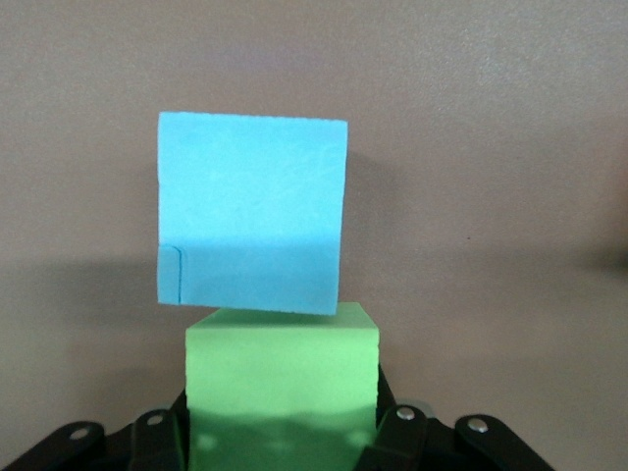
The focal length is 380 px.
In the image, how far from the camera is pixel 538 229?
17.2 cm

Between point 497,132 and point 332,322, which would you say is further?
point 497,132

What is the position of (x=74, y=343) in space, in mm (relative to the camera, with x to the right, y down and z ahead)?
(-120, 53, 186)

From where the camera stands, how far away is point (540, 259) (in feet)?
0.571

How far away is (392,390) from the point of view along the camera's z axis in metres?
0.187

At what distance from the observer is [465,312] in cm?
18.0

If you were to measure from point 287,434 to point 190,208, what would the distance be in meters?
0.074

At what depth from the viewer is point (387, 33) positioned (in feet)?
0.527

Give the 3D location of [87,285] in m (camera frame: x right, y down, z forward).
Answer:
(-0.110, 0.023, 0.181)

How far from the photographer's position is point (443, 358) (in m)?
0.184

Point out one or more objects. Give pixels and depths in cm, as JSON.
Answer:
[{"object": "green block", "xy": [283, 378], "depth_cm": 11.4}, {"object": "light blue block", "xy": [251, 211], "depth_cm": 10.8}]

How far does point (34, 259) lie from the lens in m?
0.179

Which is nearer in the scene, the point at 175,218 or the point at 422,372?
the point at 175,218

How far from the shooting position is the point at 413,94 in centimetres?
16.5

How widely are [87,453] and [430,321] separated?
142 millimetres

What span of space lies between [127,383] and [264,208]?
13.9cm

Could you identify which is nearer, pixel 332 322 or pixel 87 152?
pixel 332 322

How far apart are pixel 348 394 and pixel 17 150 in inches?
7.08
